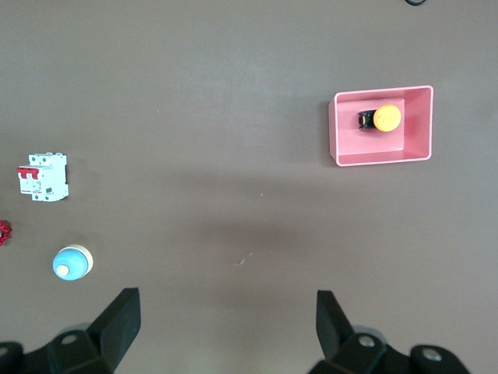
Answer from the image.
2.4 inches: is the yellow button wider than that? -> no
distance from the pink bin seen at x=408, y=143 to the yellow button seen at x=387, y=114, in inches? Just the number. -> 4.2
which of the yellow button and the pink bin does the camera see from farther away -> pink bin
